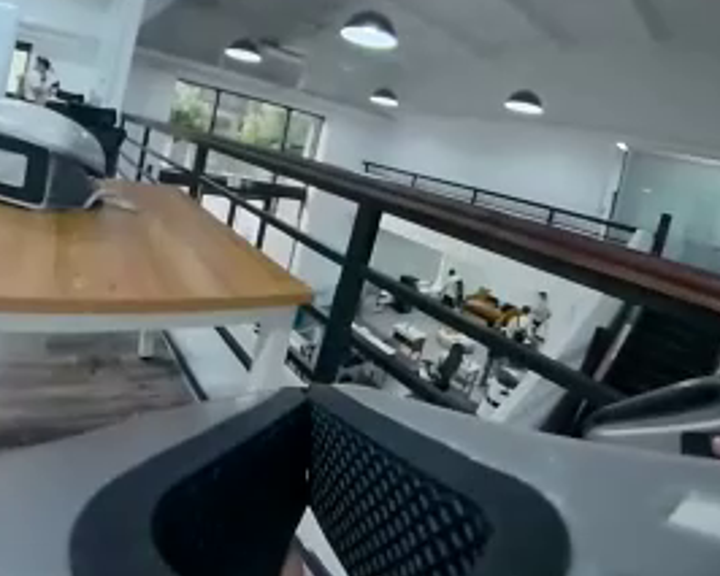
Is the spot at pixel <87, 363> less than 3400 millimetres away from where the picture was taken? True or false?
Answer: true
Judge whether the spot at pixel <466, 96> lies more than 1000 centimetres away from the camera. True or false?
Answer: false
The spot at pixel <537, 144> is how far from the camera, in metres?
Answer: The depth is 6.299 metres.
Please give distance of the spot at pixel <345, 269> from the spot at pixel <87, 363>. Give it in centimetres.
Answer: Roughly 119.8 centimetres in a straight line.
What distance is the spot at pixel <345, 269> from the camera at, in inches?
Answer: The depth is 42.7 inches.
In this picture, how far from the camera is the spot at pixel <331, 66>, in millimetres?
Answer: 6575 millimetres, roughly.
